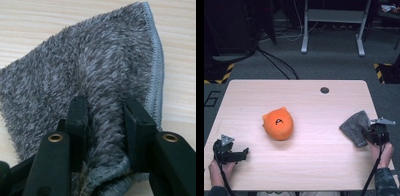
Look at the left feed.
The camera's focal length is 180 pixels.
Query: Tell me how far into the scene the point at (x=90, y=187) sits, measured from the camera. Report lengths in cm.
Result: About 7.7 centimeters
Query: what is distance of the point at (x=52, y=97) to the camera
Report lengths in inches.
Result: About 4.9 inches
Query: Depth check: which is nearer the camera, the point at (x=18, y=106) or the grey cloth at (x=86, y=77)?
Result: The grey cloth at (x=86, y=77)
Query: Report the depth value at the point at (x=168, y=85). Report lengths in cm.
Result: About 17.2 centimeters
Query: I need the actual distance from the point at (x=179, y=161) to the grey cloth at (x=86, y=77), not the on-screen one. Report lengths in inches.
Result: About 2.7 inches
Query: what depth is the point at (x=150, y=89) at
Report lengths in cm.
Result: About 11.8 centimeters
